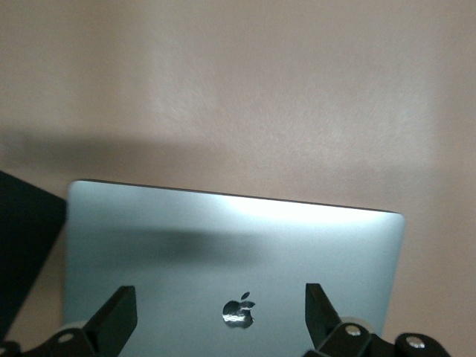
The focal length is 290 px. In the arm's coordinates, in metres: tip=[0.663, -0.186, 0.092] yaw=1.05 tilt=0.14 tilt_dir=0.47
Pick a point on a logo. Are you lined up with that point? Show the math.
Logo: pixel (236, 312)
Spot straight below the gripper: (216, 235)
Gap right in the image: about 0.017 m
Gap up in the image: about -0.076 m
Image right, in the arm's axes = (cos(yaw), sin(yaw)) = (cos(1.05), sin(1.05)) = (0.498, 0.867)
Image up, in the arm's axes = (-sin(yaw), cos(yaw)) = (-0.867, 0.498)
Move = gap right * image right + gap up * image up = 0.017 * (0.498, 0.867) + (-0.076) * (-0.867, 0.498) = (0.074, -0.023) m
Goal = tip + move = (0.663, -0.186) + (0.074, -0.023) = (0.737, -0.209) m
Length of the move = sqrt(0.074^2 + (-0.023)^2) = 0.077 m
Lined up (within 0.02 m)? 0.077 >= 0.02, so no
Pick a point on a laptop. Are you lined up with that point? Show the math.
Laptop: pixel (219, 265)
Spot straight below the gripper: (216, 235)
Gap right in the image: about 0.002 m
Gap up in the image: about -0.029 m
Image right, in the arm's axes = (cos(yaw), sin(yaw)) = (cos(1.05), sin(1.05)) = (0.498, 0.867)
Image up, in the arm's axes = (-sin(yaw), cos(yaw)) = (-0.867, 0.498)
Move = gap right * image right + gap up * image up = 0.002 * (0.498, 0.867) + (-0.029) * (-0.867, 0.498) = (0.026, -0.013) m
Goal = tip + move = (0.663, -0.186) + (0.026, -0.013) = (0.689, -0.199) m
Length of the move = sqrt(0.026^2 + (-0.013)^2) = 0.029 m
Lined up (within 0.02 m)? 0.029 >= 0.02, so no
